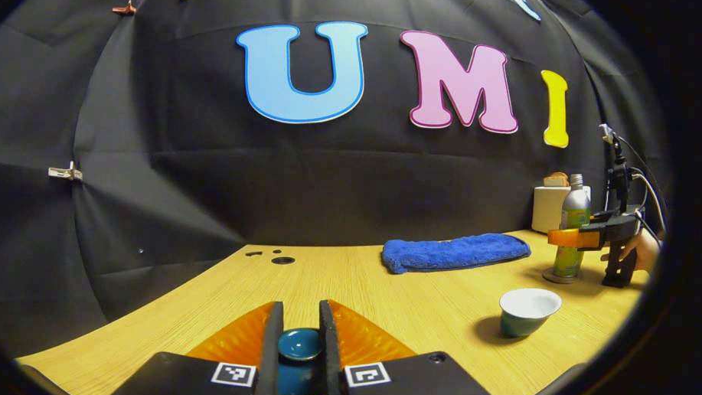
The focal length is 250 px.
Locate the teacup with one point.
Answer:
(529,311)

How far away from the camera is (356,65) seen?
0.529 m

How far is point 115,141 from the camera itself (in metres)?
0.385

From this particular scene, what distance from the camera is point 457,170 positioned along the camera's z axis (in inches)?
24.84

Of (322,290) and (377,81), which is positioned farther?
(377,81)

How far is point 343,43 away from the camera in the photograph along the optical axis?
20.10 inches

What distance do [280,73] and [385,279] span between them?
57.1 cm

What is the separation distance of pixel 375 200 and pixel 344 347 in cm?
55.7

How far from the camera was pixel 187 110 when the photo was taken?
0.499m

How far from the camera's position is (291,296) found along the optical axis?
0.355 metres

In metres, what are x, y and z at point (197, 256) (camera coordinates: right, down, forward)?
(-0.437, 0.199, 0.590)

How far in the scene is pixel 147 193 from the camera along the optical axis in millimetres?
480

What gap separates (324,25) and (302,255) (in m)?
0.685

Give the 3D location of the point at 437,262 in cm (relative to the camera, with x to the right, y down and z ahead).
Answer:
(18.6, 15.2, 47.7)

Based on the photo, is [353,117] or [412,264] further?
[353,117]

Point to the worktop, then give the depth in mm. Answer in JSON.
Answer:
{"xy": [348, 285], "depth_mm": 416}

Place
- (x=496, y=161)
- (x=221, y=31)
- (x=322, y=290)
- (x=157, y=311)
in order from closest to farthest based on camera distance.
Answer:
(x=157, y=311)
(x=322, y=290)
(x=221, y=31)
(x=496, y=161)

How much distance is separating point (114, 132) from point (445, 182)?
89.2 centimetres

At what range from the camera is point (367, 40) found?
1.703 ft
